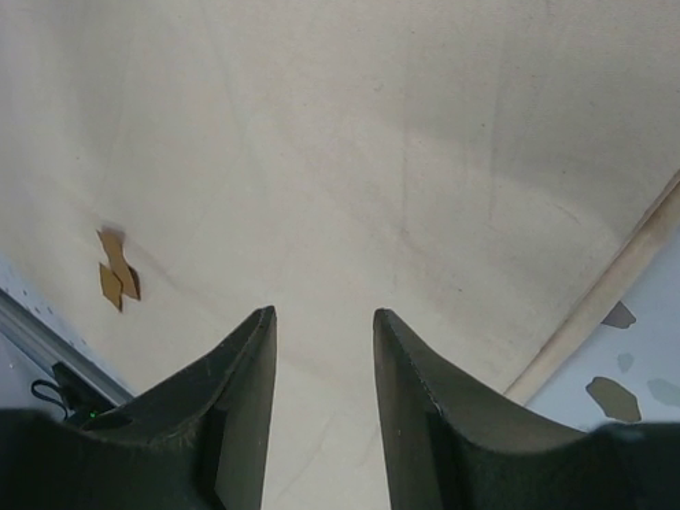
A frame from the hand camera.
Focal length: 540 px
Prompt: Which is the more faraway one, pixel <532, 328> or pixel <130, 436>?
Response: I'd go with pixel <532, 328>.

Prompt: Which is the more faraway one, pixel <347, 420> or pixel <339, 220>?
Response: I'd go with pixel <347, 420>.

Prompt: Which is the more faraway one, pixel <401, 58> or pixel <222, 250>?
Response: I'd go with pixel <222, 250>.

